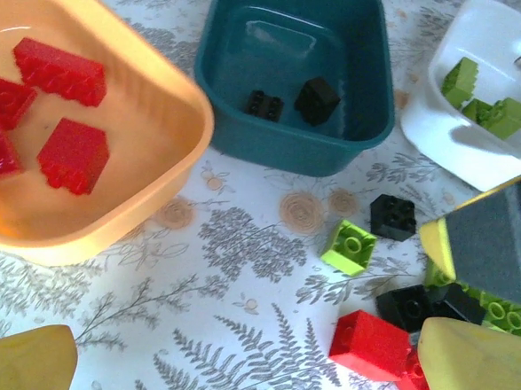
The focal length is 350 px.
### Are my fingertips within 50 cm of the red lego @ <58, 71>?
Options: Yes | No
Yes

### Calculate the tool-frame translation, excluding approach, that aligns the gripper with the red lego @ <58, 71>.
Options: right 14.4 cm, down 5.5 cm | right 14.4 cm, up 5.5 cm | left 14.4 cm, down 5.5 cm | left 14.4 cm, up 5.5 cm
left 14.4 cm, up 5.5 cm

